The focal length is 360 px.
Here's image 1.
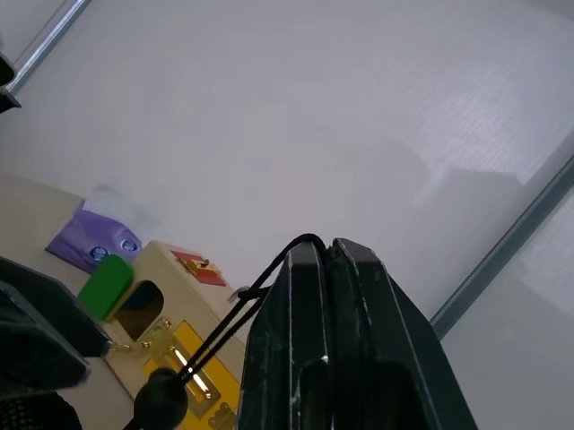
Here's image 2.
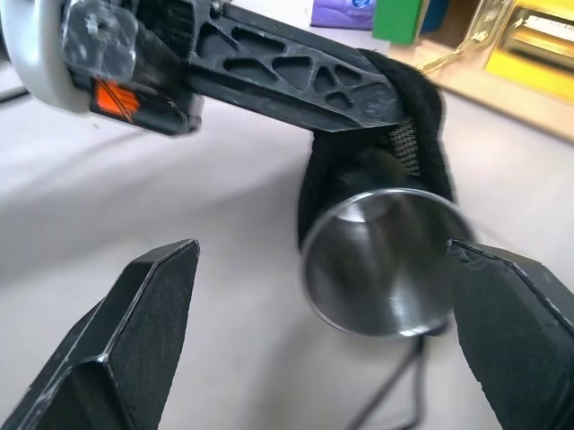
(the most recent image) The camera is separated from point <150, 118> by ten centimetres.
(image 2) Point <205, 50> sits ten centimetres from the camera.
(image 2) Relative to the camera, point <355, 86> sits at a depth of eleven centimetres.
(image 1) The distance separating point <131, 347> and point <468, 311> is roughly fifty centimetres.
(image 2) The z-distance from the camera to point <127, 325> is six centimetres.
